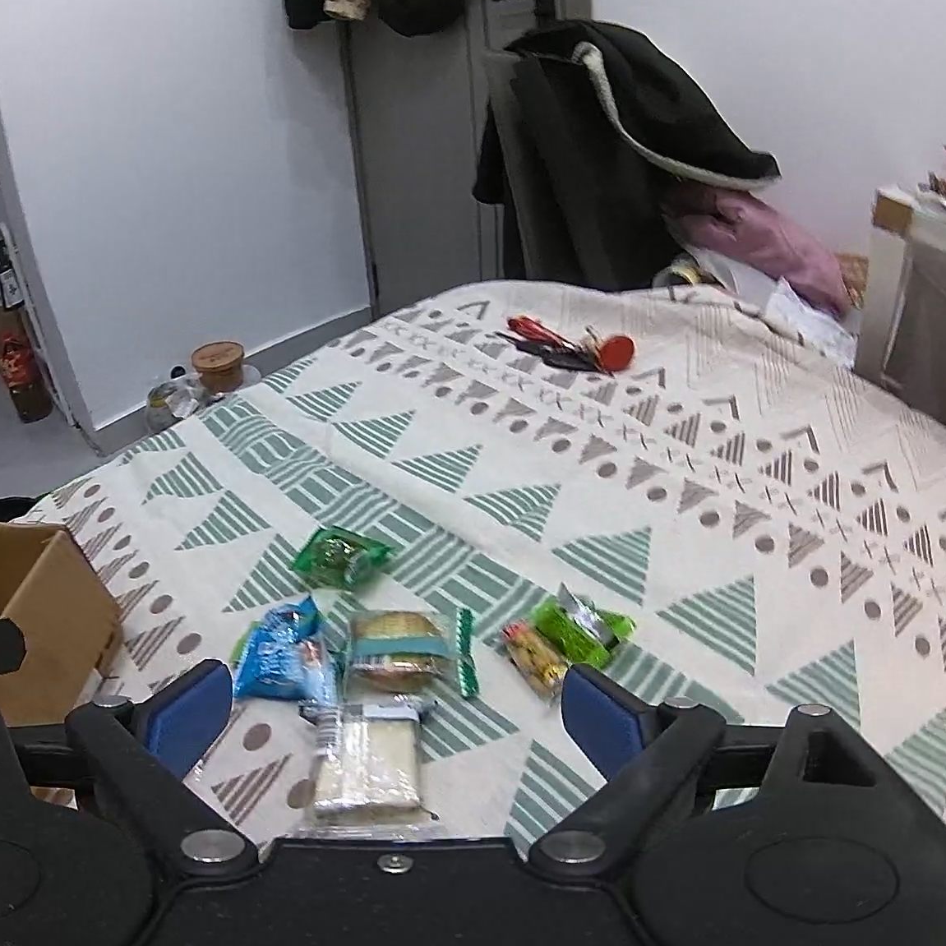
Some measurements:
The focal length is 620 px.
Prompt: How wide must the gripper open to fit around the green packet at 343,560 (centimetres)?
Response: The width across the green packet at 343,560 works out to 5.1 centimetres.

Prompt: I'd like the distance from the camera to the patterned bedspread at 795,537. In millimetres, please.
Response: The distance between the lens and the patterned bedspread at 795,537 is 373 millimetres.

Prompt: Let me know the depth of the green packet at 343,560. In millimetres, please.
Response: Along the camera's viewing axis, the green packet at 343,560 is 396 millimetres out.

